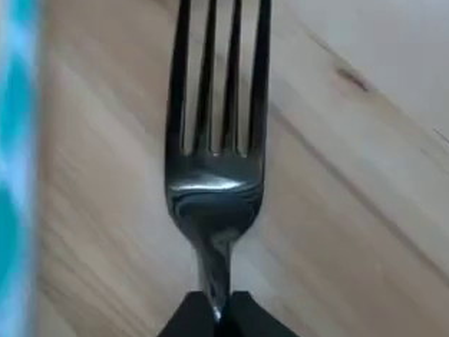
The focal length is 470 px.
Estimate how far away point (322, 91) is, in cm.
12.9
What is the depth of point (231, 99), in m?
0.124
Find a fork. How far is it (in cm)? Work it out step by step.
Location: (214, 175)
Edge pixels: (165, 143), (264, 148)
Size in the image = √((264 - 165)² + (148 - 143)²) = 99 px
Actual size ≈ 2.6 cm
Depth = focal length · actual size / size in the image = 470 · 2.6 / 99 = 12.3 cm
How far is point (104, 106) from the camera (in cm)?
12.4
